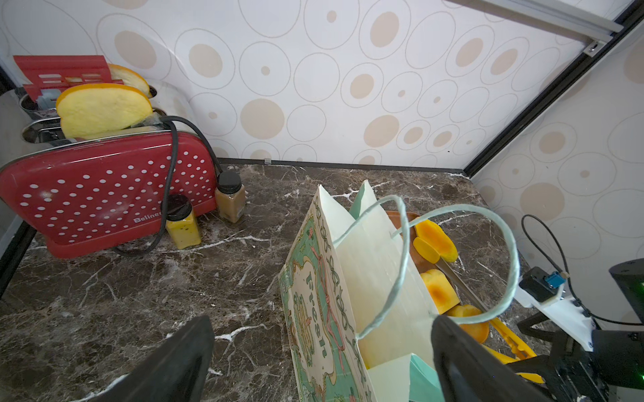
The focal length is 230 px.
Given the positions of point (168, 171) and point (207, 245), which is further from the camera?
point (207, 245)

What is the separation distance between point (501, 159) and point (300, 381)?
86.7 cm

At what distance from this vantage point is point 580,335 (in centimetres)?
28.2

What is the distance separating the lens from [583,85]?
576 mm

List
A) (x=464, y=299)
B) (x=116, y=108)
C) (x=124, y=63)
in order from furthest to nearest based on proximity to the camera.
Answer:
(x=464, y=299), (x=124, y=63), (x=116, y=108)

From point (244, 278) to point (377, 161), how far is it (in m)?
0.529

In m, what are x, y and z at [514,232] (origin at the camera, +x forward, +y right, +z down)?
(0.729, 0.634, 0.098)

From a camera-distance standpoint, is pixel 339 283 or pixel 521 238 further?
pixel 521 238

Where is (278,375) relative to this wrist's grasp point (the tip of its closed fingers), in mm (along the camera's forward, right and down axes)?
(262, -65, 210)

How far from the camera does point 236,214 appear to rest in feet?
1.534

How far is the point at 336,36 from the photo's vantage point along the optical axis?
1.452 feet

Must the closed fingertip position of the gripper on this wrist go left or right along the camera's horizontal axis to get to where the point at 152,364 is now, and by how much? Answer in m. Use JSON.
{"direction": "left", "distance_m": 0.050}

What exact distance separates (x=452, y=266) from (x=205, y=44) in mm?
704

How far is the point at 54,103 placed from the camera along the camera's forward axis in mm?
305

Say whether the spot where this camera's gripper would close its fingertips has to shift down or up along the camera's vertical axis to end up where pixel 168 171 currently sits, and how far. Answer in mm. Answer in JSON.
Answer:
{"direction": "up", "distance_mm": 90}

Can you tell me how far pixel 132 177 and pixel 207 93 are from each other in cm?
23.9

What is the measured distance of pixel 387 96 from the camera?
1.859ft

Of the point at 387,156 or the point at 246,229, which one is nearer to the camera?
the point at 246,229

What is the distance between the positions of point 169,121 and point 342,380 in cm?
37.6

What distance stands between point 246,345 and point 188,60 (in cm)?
49.1

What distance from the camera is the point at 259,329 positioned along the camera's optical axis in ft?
1.266

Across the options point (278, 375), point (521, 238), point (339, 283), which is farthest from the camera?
point (521, 238)

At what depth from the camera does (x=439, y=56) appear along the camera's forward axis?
1.675ft

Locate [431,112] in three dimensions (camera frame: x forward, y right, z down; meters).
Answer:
(0.632, 0.314, -0.233)

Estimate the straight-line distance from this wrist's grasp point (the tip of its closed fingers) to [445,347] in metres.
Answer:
0.049

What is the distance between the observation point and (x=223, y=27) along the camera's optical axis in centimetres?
39.6

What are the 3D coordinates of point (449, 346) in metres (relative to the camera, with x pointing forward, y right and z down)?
(0.082, 0.048, 0.050)
